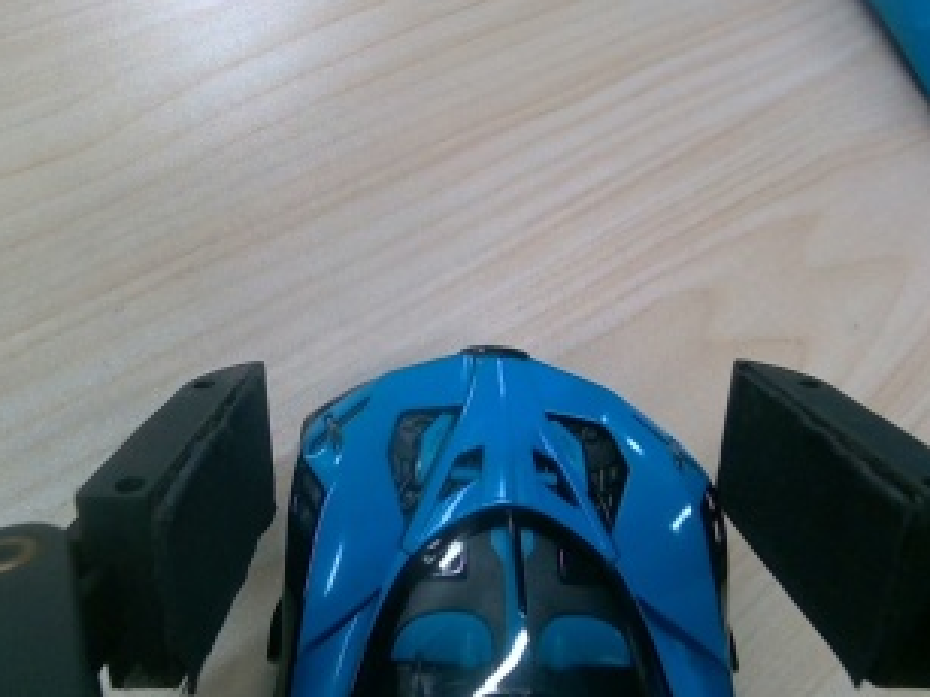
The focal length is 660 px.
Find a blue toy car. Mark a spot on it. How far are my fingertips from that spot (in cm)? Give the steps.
Where the fingertips would meet: at (486, 404), depth ≈ 11.4 cm
Blue toy car: at (504, 580), depth ≈ 7.3 cm
Ahead = object depth - fingertip depth = 7.3 - 11.4 = -4.1 cm
Right of the fingertips ≈ -0.1 cm
Down from the fingertips ≈ 1.7 cm
Distance = √(ahead² + right² + down²) = √((-4.1)² + (-0.1)² + 1.7²) = 4.4 cm
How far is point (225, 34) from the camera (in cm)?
16.0
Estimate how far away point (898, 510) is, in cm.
6.3
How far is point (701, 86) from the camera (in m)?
0.18
